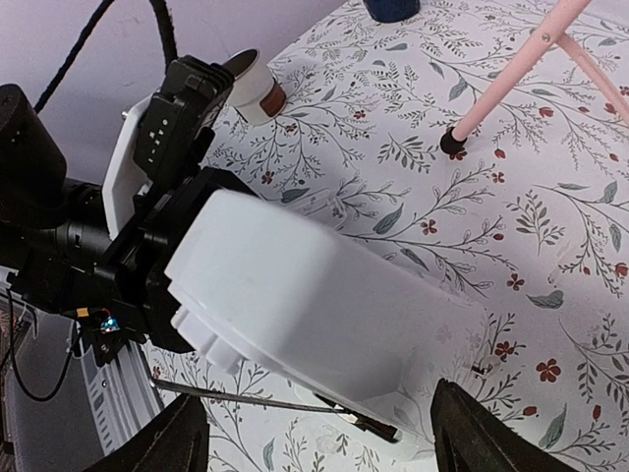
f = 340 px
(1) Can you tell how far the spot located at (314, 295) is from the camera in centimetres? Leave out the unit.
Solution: 5.8
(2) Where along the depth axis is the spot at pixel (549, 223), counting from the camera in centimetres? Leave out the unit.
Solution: 21.5
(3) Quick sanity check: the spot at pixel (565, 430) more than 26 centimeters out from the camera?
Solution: Nope
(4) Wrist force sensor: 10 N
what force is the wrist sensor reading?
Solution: The wrist force sensor reads 10 N.
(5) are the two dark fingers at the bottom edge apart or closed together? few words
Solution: Apart, not touching
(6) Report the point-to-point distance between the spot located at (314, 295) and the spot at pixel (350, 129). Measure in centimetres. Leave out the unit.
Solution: 32.4
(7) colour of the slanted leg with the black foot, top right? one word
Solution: Pink
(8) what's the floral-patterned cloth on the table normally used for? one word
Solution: Covering
